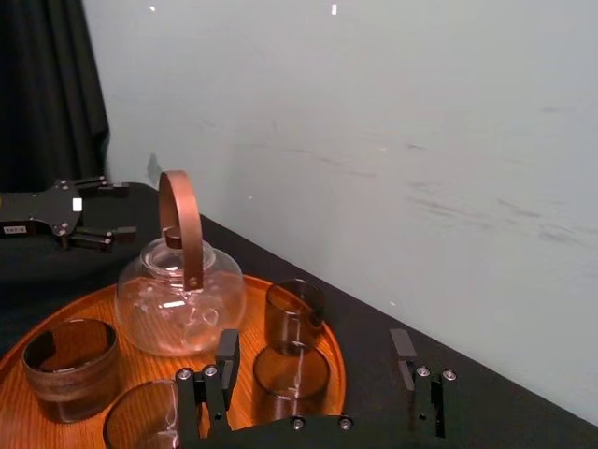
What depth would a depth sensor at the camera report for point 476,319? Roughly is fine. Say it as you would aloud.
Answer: Four hundred twenty millimetres
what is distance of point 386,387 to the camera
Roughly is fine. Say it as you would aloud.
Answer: Three hundred seventy-eight millimetres
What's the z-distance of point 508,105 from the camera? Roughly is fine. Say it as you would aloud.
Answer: Three hundred forty-five millimetres
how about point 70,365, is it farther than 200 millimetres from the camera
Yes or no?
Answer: Yes
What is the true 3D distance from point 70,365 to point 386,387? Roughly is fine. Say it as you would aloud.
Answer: Three hundred eleven millimetres
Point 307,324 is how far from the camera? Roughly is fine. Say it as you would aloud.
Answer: Three hundred ninety-two millimetres
